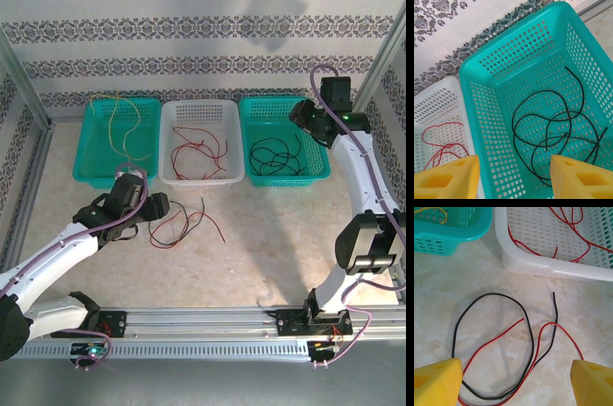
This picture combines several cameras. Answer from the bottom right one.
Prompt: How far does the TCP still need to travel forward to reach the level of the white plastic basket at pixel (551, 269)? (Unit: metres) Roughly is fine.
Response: The white plastic basket at pixel (551, 269) is 0.11 metres ahead.

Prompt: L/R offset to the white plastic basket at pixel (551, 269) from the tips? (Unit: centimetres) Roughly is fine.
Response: Close to 4 centimetres to the right.

